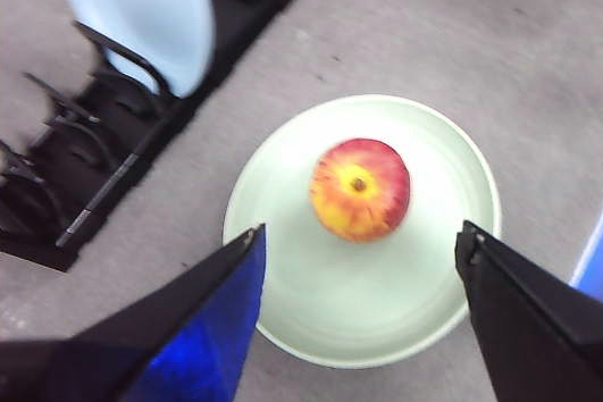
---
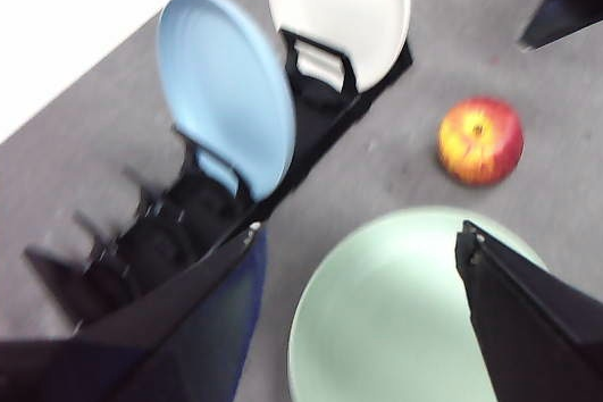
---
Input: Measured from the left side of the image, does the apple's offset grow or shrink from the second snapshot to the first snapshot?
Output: shrink
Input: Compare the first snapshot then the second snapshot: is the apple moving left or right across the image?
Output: right
